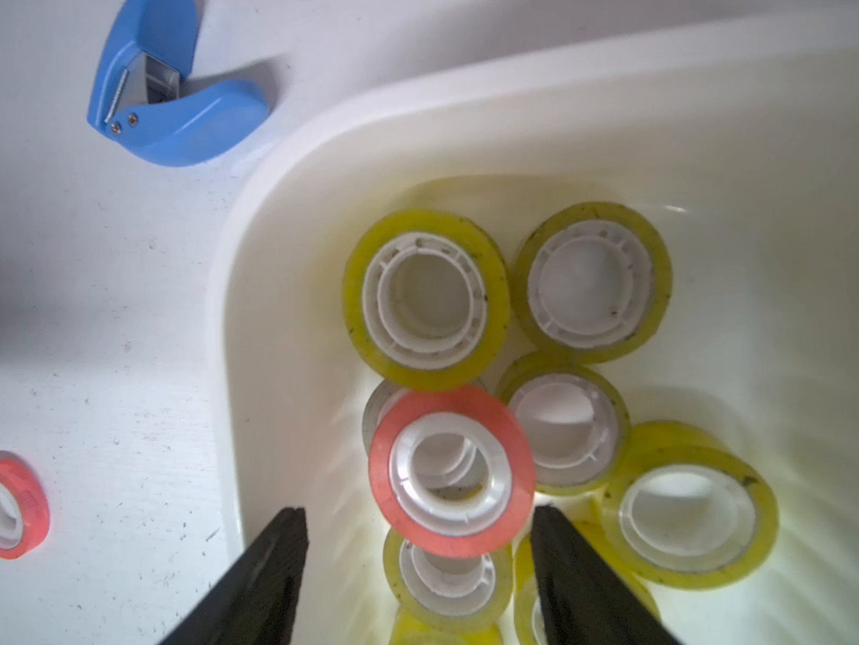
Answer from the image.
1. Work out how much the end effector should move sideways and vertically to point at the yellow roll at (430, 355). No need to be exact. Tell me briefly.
0.00 m to the right and 0.03 m up.
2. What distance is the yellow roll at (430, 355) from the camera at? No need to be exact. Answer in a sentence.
It's 0.11 m away.
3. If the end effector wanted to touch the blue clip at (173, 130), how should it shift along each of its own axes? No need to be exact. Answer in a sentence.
Go 0.09 m to the left, 0.09 m up and 0.08 m forward.
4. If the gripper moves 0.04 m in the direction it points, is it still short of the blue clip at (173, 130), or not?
yep
